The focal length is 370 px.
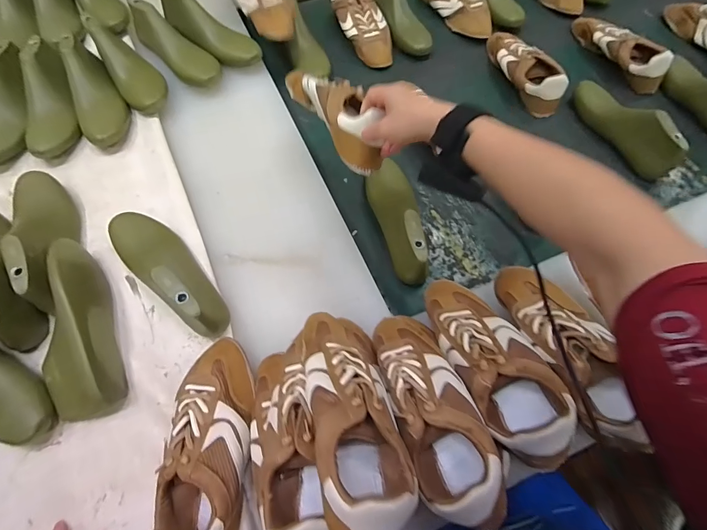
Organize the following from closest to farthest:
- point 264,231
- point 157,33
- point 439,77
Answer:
point 264,231 → point 157,33 → point 439,77

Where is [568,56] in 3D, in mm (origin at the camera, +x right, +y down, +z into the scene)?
(529, -512, 935)

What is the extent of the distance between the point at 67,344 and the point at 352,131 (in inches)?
17.54

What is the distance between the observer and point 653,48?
815 millimetres

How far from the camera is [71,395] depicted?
45.1 cm

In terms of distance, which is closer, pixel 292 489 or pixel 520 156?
pixel 520 156

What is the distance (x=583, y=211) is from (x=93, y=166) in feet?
2.465

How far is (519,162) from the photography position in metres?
0.306

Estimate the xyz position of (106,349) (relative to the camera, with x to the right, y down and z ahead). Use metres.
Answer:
(-0.330, 0.114, 0.477)

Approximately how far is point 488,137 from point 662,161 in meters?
0.588

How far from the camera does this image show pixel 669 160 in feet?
2.263

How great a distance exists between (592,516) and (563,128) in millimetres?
695

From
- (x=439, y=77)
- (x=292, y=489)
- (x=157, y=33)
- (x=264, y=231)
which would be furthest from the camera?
(x=439, y=77)

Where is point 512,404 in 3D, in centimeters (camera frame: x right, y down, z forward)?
(21.2, 18.8, 49.6)

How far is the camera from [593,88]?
77.0 centimetres

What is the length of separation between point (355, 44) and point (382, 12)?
11.0 cm

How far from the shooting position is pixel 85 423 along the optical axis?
0.467 m

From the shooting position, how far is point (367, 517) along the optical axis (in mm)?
283

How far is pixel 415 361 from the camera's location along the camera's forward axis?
1.394 ft

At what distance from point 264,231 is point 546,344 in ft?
1.419

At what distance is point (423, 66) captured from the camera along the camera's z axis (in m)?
0.871

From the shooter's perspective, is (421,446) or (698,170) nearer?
(421,446)

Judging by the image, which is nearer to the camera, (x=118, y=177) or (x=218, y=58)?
(x=118, y=177)
